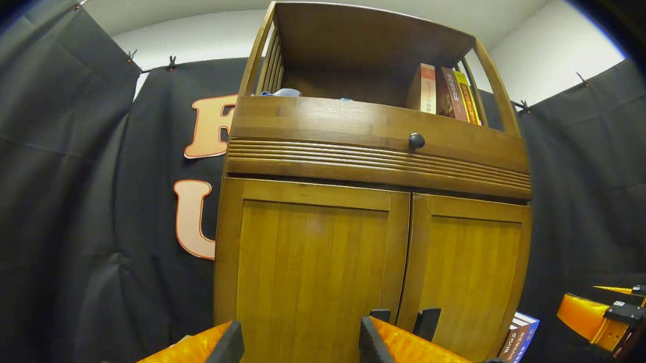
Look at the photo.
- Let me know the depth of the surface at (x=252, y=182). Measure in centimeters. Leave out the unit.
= 34.6
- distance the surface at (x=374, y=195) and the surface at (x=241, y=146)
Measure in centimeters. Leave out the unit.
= 21.7
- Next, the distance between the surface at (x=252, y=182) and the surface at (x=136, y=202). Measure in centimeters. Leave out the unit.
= 75.3
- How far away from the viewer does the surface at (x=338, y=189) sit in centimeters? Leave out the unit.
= 35.5
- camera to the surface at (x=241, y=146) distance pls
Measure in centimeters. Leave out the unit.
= 36.6
